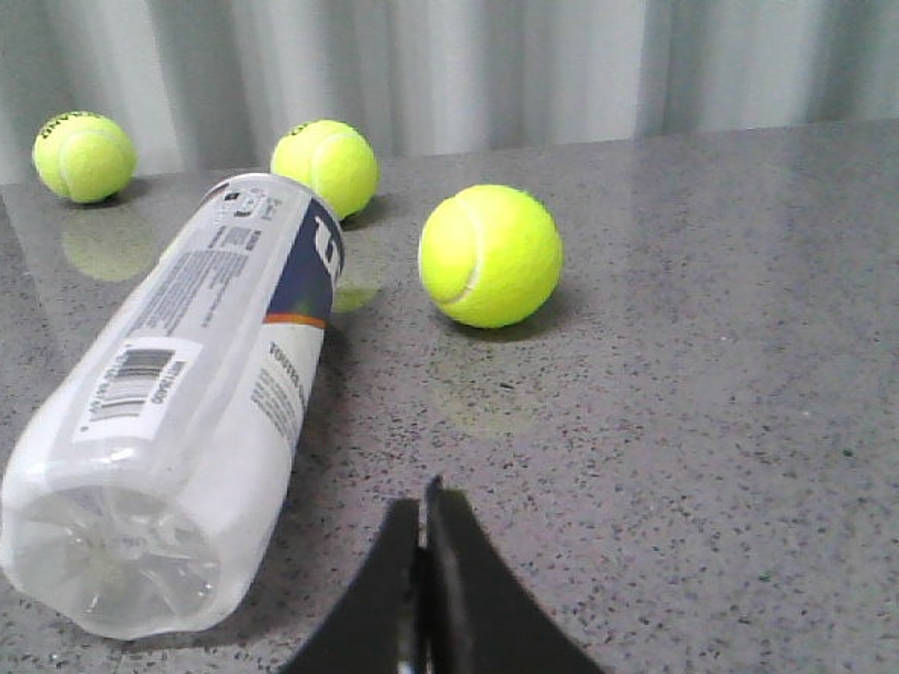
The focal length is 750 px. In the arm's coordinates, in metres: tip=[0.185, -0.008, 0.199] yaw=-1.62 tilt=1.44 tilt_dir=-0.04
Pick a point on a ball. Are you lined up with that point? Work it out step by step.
Ball: pixel (489, 255)
Spot straight below the gripper: below the image
Offset right in the image ≈ 0.025 m
Offset up in the image ≈ 0.217 m
Image right, in the arm's axes = (cos(yaw), sin(yaw)) = (cos(-1.62), sin(-1.62)) = (-0.049, -0.999)
Image up, in the arm's axes = (-sin(yaw), cos(yaw)) = (0.999, -0.049)
Move = offset right · image right + offset up · image up = 0.025 · (-0.049, -0.999) + 0.217 · (0.999, -0.049) = (0.216, -0.036) m
Goal = tip + move = (0.185, -0.008) + (0.216, -0.036) = (0.401, -0.044) m
Distance to move = √(0.216² + (-0.036)²) = 0.219 m
Lined up (within 0.02 m)? 0.219 ≥ 0.02, so no
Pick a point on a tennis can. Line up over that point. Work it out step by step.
Tennis can: pixel (201, 396)
Spot straight below the gripper: below the image
Offset right in the image ≈ -0.063 m
Offset up in the image ≈ 0.086 m
Image right, in the arm's axes = (cos(yaw), sin(yaw)) = (cos(-1.62), sin(-1.62)) = (-0.049, -0.999)
Image up, in the arm's axes = (-sin(yaw), cos(yaw)) = (0.999, -0.049)
Move = offset right · image right + offset up · image up = -0.063 · (-0.049, -0.999) + 0.086 · (0.999, -0.049) = (0.089, 0.059) m
Goal = tip + move = (0.185, -0.008) + (0.089, 0.059) = (0.274, 0.051) m
Distance to move = √(0.089² + 0.059²) = 0.107 m
Lined up before the move (within 0.02 m)? 0.107 ≥ 0.02, so no
